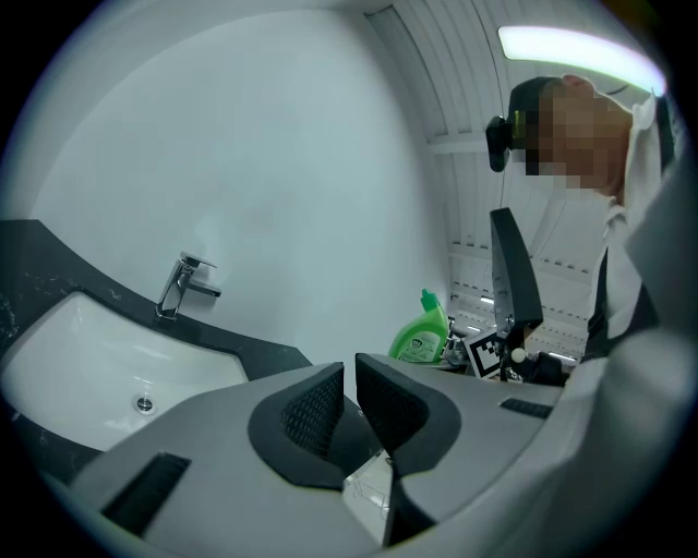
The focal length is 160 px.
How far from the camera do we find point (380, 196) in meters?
0.85

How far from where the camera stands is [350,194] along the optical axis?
696 mm

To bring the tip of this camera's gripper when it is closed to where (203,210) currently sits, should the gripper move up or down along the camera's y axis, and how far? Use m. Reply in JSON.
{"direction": "up", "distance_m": 0.226}

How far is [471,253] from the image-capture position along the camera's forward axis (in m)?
2.23

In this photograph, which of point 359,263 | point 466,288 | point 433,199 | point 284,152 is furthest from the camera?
point 466,288

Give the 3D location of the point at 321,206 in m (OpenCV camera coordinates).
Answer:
(-0.112, -0.270, 0.605)

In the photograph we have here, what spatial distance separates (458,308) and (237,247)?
5669 millimetres

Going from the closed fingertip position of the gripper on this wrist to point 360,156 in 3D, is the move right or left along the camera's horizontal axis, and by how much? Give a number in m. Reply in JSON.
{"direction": "right", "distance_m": 0.041}

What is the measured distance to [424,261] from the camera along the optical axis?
5.360 feet

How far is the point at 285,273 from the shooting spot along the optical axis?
1.856 feet

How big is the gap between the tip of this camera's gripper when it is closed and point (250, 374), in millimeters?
367

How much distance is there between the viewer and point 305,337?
70.1 cm

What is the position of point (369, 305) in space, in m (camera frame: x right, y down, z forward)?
(0.121, 0.188, 1.026)

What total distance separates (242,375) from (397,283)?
114.7 centimetres

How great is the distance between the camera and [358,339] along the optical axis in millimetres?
1031

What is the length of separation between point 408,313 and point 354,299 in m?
0.97

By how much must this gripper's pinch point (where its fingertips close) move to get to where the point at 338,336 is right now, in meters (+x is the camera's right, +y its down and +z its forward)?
(-0.071, 0.278, 0.763)

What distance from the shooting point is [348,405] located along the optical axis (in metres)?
0.40

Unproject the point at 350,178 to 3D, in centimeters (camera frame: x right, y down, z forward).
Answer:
(0.3, -43.8, 67.1)

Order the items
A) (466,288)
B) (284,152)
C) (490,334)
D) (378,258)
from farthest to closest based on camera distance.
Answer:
1. (466,288)
2. (378,258)
3. (284,152)
4. (490,334)

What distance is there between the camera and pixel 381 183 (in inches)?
32.88

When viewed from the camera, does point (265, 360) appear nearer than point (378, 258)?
Yes

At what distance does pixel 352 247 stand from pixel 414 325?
581 millimetres

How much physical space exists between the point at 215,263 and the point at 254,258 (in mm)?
119

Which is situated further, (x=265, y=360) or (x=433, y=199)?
(x=433, y=199)

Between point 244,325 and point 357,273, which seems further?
point 357,273

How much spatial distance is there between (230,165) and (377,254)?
0.81 m
